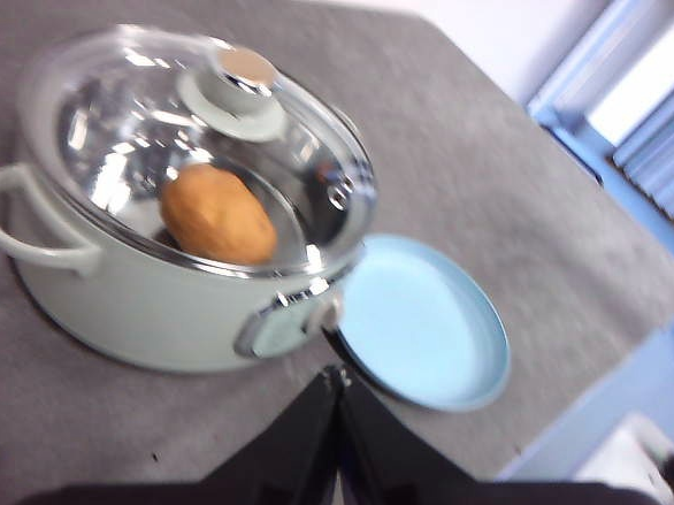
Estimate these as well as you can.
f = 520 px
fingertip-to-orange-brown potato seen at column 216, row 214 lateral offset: 83 mm left.
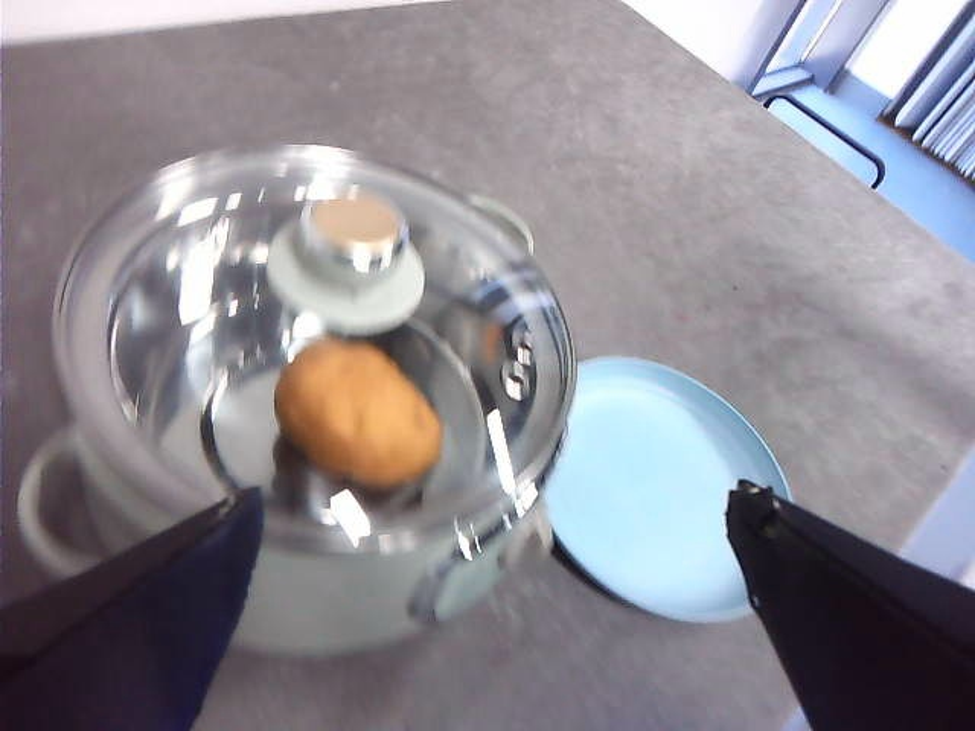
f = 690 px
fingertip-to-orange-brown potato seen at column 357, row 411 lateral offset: 72 mm left.
